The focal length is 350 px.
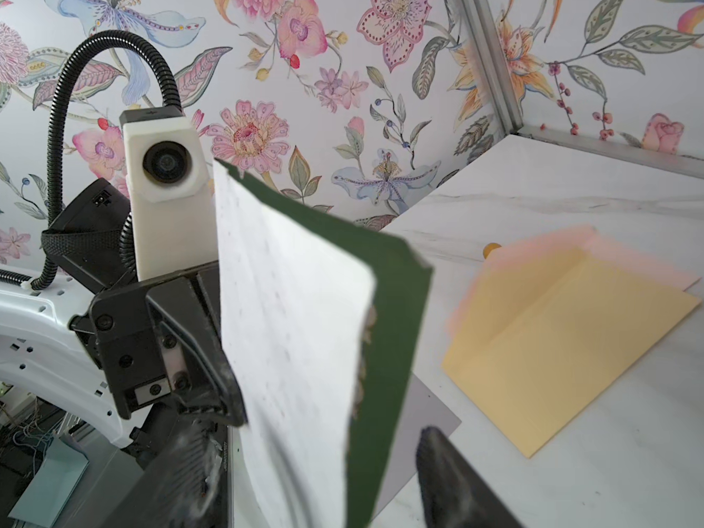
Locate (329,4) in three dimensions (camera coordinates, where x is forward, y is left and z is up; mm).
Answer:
(605, 41, 426)

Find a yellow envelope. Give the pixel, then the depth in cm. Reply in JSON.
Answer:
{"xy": [568, 339], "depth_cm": 42.1}

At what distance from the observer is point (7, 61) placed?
0.484 metres

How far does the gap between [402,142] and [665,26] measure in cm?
40.1

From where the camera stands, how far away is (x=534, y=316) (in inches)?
18.04

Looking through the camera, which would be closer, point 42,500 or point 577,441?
point 577,441

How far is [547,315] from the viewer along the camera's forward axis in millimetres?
451

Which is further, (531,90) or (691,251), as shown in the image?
(531,90)

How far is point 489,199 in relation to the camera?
64.3 cm

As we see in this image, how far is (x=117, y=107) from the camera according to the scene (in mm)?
562

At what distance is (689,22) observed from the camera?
43.6 cm

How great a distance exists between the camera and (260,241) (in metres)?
0.077

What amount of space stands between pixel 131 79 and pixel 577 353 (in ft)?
2.409

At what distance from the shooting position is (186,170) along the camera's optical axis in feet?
0.492

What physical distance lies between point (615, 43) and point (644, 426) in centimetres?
45.7

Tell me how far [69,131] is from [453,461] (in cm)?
74.5

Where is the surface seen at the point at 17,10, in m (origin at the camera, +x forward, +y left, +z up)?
(0.464, 0.512, 0.361)

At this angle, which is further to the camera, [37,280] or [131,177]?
[37,280]
